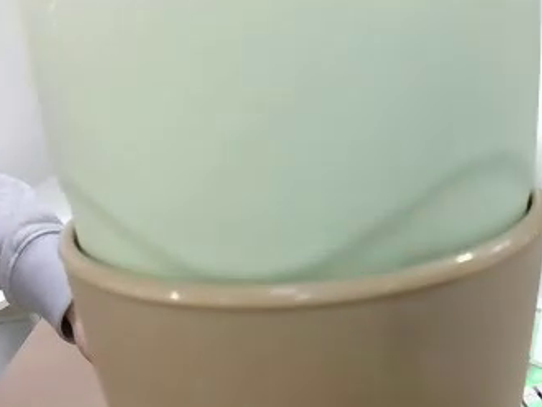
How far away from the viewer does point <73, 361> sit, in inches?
30.7
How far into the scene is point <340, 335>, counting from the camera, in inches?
2.7
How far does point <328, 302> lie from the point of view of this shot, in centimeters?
6.7
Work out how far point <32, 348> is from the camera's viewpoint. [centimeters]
82.5
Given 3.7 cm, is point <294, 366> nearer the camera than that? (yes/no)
No.
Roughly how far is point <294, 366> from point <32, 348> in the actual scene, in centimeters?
85.9
